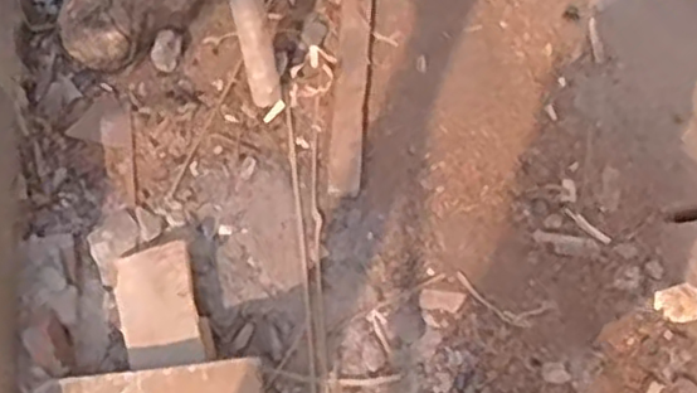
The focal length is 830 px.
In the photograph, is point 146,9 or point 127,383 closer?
point 127,383

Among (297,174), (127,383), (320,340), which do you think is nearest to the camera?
(127,383)

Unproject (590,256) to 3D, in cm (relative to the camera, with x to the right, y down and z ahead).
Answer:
(43.2, 10.7, 151.9)

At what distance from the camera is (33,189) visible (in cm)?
142.3

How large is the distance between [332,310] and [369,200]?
217 millimetres

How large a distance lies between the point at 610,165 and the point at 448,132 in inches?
12.57

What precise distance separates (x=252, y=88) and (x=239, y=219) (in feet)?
0.80

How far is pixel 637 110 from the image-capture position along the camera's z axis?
1.68 meters

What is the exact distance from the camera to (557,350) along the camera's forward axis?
140.1cm

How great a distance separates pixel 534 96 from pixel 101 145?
0.84 metres

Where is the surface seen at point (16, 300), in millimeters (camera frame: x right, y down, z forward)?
(-515, 161, 1268)

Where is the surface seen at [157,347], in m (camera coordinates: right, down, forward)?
(-0.297, 0.234, 1.282)

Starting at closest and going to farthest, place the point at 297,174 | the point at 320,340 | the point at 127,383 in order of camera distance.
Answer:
the point at 127,383 < the point at 320,340 < the point at 297,174

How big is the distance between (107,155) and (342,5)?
553 millimetres

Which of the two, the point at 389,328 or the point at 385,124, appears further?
the point at 385,124

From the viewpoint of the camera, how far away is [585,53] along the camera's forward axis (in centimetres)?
173.5

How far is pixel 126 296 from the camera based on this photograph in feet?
4.37

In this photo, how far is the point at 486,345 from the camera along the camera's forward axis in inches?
54.73

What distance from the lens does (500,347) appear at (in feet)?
4.57

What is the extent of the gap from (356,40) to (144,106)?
430 mm

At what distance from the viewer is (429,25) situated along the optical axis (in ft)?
5.54

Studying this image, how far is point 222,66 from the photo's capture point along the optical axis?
1.60 m

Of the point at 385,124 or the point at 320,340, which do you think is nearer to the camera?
the point at 320,340
